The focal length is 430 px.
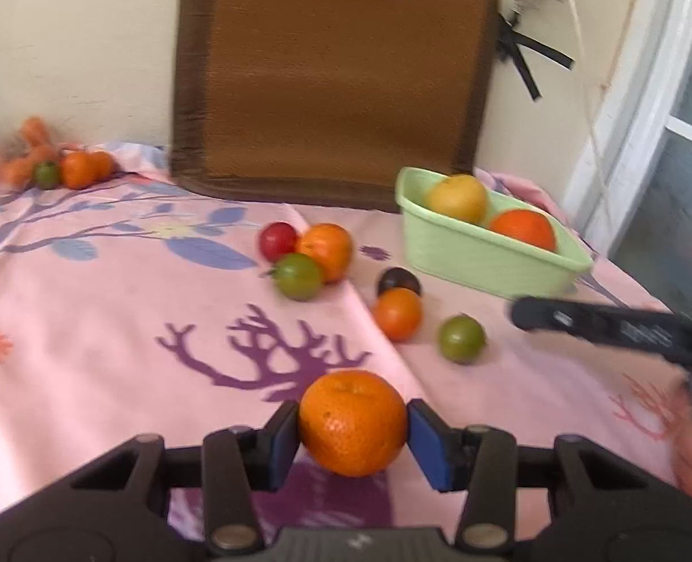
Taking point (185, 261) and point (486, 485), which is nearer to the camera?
point (486, 485)

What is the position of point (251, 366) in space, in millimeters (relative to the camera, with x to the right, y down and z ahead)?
(-46, 41, 201)

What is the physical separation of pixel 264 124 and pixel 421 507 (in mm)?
418

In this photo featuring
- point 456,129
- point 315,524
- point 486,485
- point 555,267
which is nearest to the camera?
point 486,485

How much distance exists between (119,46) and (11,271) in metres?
0.288

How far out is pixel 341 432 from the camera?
0.430 ft

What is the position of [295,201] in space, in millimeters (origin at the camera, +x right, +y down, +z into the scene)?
(-51, -81, 424)

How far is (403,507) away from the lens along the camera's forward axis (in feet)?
0.498

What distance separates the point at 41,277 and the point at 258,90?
310 mm

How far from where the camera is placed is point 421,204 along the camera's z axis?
1.455ft

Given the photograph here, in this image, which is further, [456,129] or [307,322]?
[456,129]

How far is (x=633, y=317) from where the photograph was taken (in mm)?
171

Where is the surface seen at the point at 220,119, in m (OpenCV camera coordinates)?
(-0.138, -0.181, 0.432)

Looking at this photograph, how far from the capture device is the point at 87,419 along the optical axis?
146 millimetres

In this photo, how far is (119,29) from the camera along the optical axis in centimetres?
34.6

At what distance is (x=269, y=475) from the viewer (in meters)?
0.101

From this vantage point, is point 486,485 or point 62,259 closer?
point 486,485

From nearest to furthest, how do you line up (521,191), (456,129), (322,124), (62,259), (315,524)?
(315,524), (62,259), (322,124), (456,129), (521,191)

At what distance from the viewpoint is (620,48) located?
53.8 centimetres

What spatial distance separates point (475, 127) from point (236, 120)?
0.309 metres

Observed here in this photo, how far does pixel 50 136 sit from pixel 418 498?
484 millimetres

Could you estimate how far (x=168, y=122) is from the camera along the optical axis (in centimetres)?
42.6

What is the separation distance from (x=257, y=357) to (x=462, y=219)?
10.34 inches
